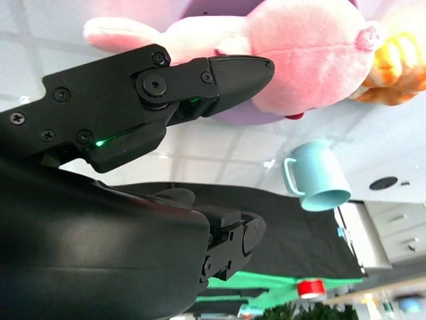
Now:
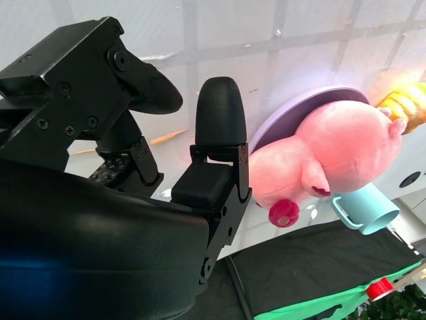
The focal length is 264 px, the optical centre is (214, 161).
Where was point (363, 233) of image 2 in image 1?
[302, 205]
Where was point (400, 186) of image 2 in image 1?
[370, 186]
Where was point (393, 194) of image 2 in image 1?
[360, 193]
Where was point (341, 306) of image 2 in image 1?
[268, 290]
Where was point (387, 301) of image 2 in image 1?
[323, 313]
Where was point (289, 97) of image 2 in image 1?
out of view
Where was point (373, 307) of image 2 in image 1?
[309, 315]
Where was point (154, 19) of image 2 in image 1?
out of view
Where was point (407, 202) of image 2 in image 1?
[380, 229]
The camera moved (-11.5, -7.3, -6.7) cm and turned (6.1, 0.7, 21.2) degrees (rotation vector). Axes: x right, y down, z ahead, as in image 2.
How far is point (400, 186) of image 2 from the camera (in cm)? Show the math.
Same point in image 1: (370, 186)
Lens distortion: small
Without the rotation = (370, 186) rotated by (-6.1, -0.7, -21.2) degrees = (370, 156)
Shift in x = 370 - 400 = -30 px
Pixels from centre = 370 - 214 = 156 px
Depth = (focal length * move right - pixels from centre * move ahead) / shift = (264 * (-11.5) - 156 * (-6.7)) / (-30) = (-3036 - (-1045.2)) / (-30) = -1990.8 / (-30) = 66.4 cm
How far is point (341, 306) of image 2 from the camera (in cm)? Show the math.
Same point in image 1: (268, 290)
Lens distortion: small
Without the rotation = (268, 290) rotated by (-6.1, -0.7, -21.2) degrees = (318, 296)
Shift in x = 318 - 341 = -23 px
Pixels from centre = 318 - 214 = 104 px
Depth = (focal length * move right - pixels from centre * move ahead) / shift = (264 * (-11.5) - 104 * (-6.7)) / (-23) = (-3036 - (-696.8)) / (-23) = -2339.2 / (-23) = 101.7 cm
